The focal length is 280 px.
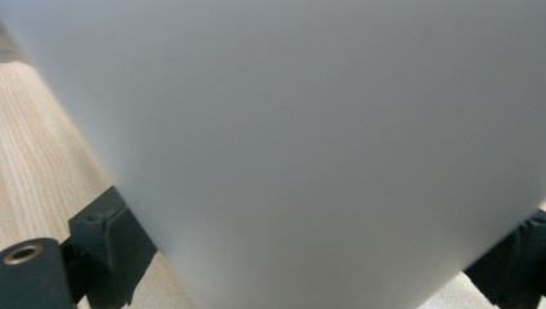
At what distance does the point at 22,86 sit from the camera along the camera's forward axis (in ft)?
0.704

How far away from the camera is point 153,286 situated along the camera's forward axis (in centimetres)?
11.4

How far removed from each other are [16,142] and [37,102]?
44 mm

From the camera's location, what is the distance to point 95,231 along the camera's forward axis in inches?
2.37

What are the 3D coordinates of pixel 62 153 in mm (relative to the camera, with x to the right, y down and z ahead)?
(-124, 0, 164)

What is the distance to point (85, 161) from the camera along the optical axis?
16.1cm

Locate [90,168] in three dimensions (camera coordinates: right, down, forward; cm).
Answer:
(-10.3, 0.8, 15.8)

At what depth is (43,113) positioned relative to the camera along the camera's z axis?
190 millimetres

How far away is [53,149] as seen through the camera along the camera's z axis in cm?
16.7

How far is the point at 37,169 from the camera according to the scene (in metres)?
0.156

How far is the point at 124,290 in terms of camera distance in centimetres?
6.9

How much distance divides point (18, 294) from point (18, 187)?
12.7cm

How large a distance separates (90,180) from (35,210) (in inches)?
1.06
